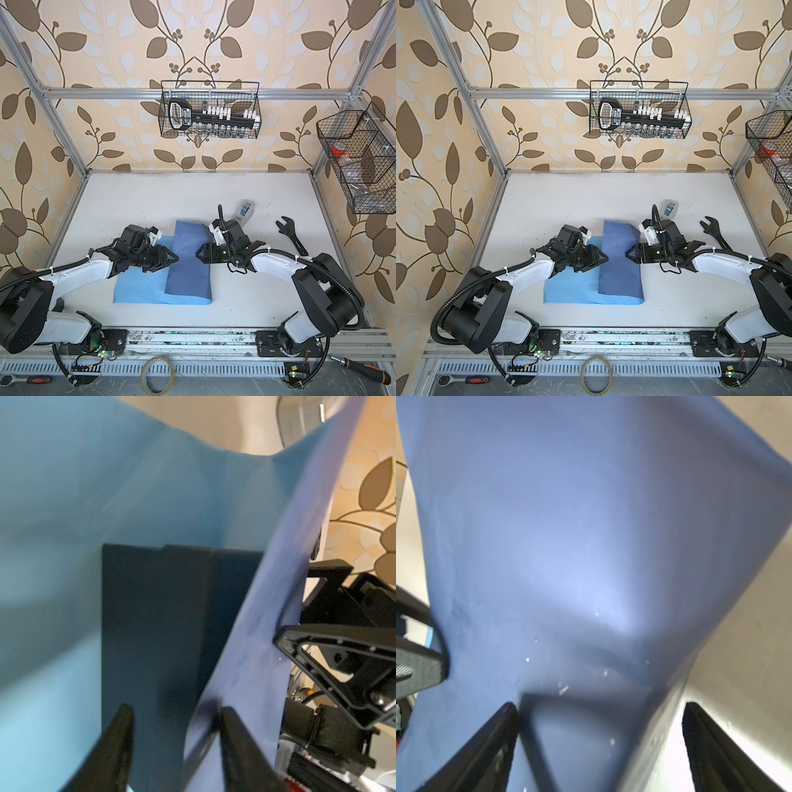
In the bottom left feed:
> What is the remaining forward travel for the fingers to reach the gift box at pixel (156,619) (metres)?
0.021 m.
